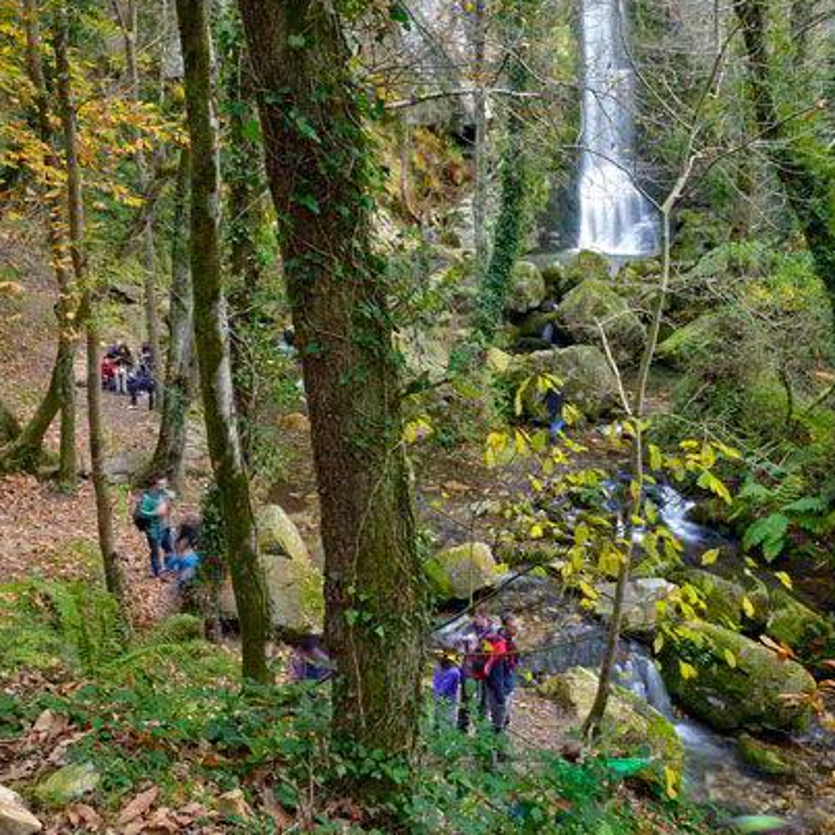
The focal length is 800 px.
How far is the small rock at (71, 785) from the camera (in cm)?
363.3
